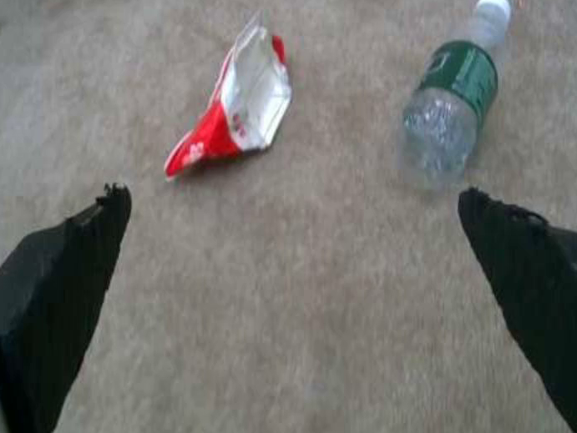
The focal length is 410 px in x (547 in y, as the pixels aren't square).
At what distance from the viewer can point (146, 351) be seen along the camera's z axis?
0.324m

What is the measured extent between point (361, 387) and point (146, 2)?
0.545 m

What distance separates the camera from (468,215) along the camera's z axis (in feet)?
0.403

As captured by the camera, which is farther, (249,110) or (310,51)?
(310,51)

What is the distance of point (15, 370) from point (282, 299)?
260mm

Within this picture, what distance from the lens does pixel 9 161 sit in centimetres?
48.6

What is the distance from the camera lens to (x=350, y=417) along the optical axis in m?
0.273

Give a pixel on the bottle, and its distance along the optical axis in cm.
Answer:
(452,98), 30.6 cm

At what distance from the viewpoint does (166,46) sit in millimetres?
541

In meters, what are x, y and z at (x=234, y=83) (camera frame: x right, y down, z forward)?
(-0.048, -0.088, 0.357)

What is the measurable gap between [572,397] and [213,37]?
509mm

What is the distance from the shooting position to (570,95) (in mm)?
369

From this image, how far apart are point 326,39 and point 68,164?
1.051 ft

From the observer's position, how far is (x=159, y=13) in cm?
58.8

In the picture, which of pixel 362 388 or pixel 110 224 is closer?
pixel 110 224

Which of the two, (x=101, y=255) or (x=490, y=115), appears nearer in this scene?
(x=101, y=255)

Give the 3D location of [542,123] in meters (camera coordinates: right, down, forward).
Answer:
(0.217, -0.060, 0.360)

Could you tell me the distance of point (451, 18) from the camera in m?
0.452
